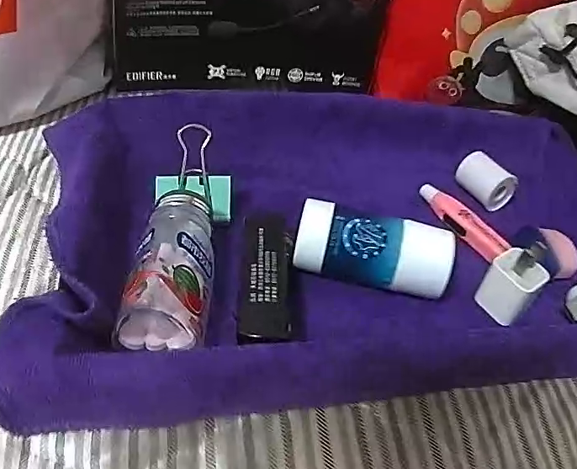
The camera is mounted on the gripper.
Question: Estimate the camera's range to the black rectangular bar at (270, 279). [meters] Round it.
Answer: Maybe 0.22 m.

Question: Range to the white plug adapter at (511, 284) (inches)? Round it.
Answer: The camera is 9 in from the white plug adapter at (511, 284).

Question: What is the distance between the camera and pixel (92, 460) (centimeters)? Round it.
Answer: About 18 cm from the camera.

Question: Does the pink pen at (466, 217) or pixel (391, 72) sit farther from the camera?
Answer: My answer is pixel (391, 72).

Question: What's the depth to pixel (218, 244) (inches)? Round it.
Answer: Depth: 10 in.

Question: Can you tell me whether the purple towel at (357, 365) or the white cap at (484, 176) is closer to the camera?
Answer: Should be the purple towel.

